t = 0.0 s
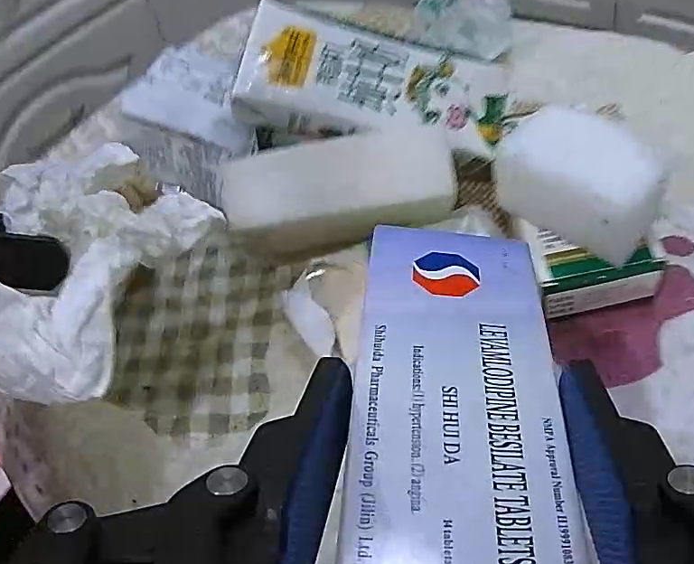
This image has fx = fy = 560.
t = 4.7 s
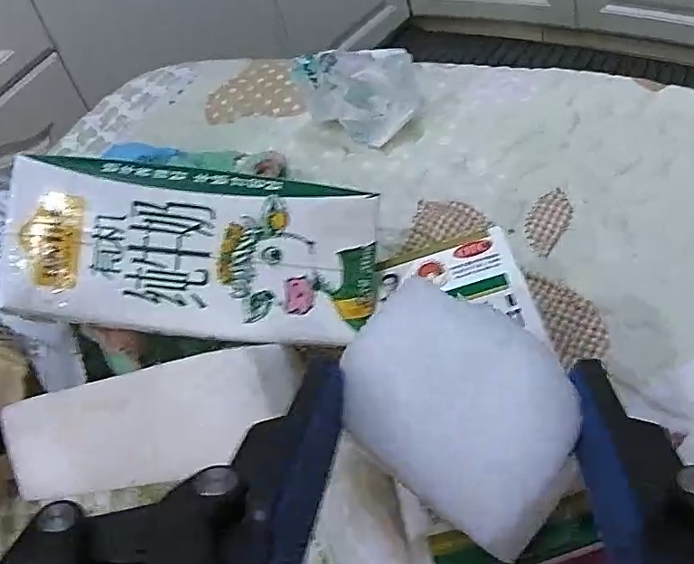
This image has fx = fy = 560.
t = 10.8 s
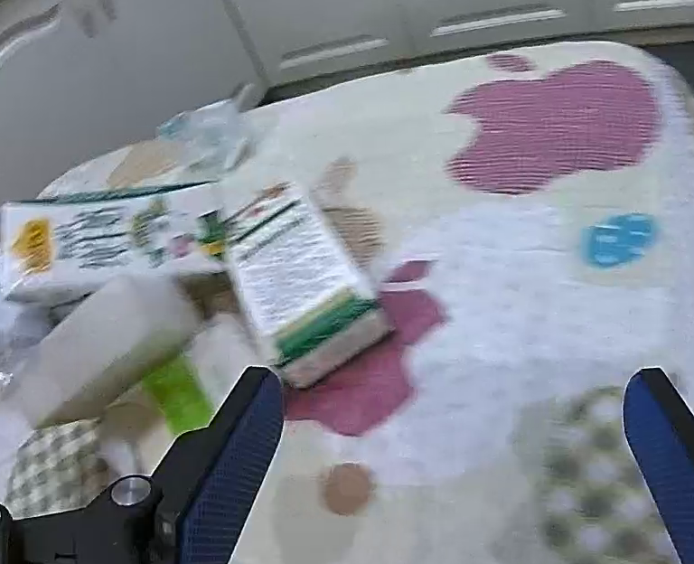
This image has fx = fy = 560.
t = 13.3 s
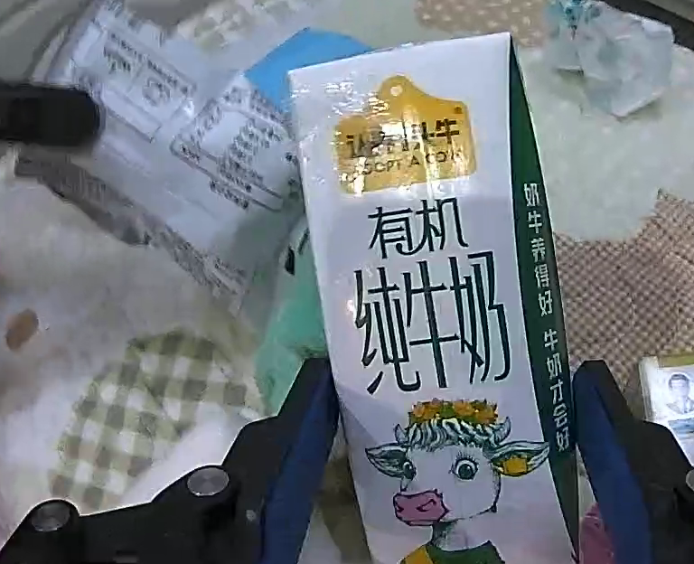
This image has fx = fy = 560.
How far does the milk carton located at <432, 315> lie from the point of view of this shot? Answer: 4.1 in
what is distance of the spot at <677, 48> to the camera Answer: 9.6 in
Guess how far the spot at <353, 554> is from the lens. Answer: 5.6 in
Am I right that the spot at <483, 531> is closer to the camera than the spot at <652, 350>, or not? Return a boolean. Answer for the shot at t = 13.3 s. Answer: true
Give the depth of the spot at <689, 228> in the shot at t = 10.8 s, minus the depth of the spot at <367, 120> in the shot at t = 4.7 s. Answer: -2.5 in
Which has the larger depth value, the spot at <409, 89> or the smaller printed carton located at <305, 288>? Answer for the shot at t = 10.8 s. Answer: the spot at <409, 89>
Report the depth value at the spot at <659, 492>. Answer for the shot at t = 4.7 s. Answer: 2.8 in
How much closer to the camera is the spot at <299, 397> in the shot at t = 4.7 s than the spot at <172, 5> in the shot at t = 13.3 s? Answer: 23.0 in
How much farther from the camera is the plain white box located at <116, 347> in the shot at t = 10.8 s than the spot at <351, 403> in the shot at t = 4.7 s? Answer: 4.0 in
